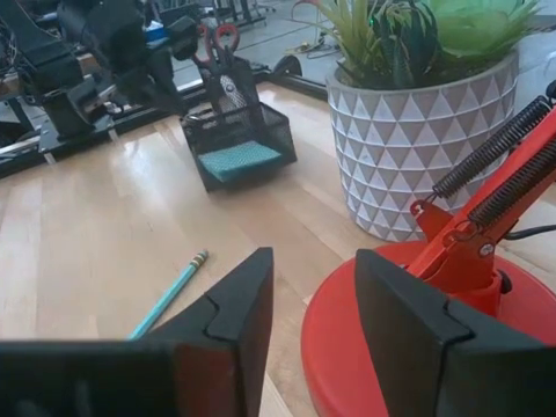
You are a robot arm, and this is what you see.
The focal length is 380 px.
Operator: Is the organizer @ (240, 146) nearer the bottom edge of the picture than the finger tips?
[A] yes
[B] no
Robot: B
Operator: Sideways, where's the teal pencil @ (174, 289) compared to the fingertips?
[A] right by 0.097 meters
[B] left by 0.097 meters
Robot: B
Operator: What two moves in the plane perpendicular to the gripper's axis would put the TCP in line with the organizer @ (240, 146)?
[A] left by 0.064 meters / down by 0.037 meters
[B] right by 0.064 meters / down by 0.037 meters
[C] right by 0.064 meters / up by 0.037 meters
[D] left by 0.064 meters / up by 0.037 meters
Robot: A
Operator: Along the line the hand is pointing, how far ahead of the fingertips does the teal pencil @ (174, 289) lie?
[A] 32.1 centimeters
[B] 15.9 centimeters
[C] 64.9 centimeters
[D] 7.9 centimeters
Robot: B
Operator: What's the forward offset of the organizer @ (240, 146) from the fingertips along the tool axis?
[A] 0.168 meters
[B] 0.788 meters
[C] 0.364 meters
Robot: C
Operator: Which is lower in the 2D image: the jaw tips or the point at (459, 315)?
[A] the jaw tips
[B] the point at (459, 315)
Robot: B
